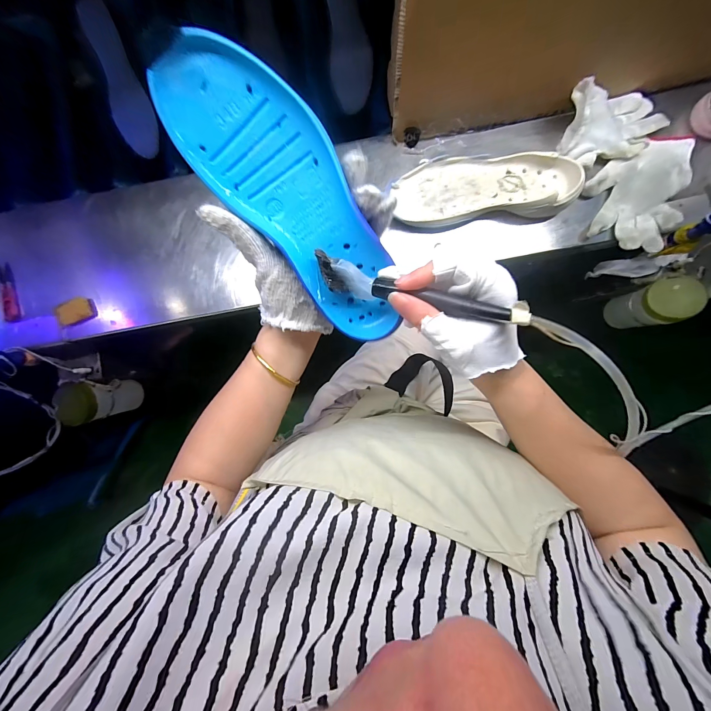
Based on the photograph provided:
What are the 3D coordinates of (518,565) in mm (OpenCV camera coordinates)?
(90, 115, 170)

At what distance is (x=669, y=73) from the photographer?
551mm

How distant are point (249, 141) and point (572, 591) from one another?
342 millimetres

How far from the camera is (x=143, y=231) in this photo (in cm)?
51.8

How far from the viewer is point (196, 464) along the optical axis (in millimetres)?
295

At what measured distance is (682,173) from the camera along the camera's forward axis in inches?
17.66

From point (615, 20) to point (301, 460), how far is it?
3.054 feet

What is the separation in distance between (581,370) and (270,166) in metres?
1.245

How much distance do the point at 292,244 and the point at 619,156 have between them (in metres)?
0.538

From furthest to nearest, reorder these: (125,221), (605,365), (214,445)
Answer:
(125,221) > (214,445) > (605,365)

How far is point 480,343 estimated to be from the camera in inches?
8.54

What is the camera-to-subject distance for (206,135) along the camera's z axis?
0.717 feet

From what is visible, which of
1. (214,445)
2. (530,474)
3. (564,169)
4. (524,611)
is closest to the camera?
(524,611)

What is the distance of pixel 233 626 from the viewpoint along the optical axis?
15.2 cm

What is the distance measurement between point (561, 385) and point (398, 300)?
1.276m

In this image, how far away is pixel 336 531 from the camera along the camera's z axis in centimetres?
17.8

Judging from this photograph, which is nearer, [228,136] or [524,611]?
[524,611]

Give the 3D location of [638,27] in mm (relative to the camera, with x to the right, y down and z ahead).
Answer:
(509, -590, 556)

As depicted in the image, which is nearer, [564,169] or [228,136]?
[228,136]

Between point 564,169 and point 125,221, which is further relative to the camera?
point 125,221

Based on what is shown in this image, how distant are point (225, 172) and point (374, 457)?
0.240 meters

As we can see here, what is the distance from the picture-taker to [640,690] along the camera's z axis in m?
0.129

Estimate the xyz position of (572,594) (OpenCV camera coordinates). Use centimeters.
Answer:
(11.1, 12.3, 15.8)
